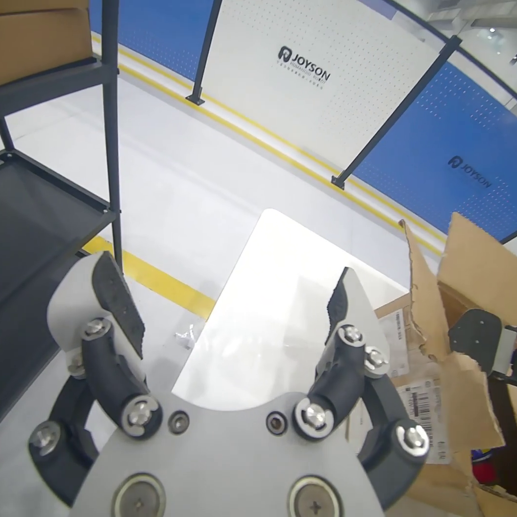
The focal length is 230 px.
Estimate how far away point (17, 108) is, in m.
0.260
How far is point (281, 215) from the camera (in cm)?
53.8
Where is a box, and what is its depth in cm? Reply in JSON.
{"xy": [7, 54], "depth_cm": 22.5}
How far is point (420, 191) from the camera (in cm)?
193.8
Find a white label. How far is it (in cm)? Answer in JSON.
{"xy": [421, 397], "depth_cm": 24.3}
